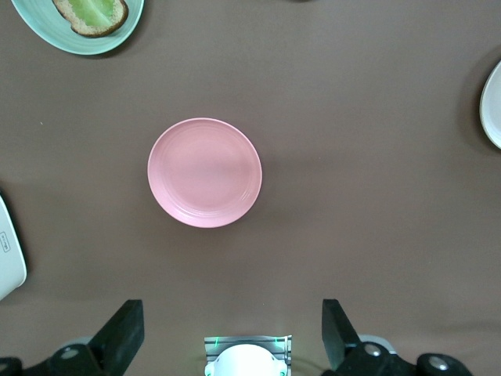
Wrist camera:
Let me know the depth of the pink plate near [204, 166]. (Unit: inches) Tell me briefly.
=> The pink plate near [204, 166] lies at roughly 21.4 inches from the camera.
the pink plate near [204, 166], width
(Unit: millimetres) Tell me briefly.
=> The pink plate near [204, 166] is approximately 198 millimetres in width.
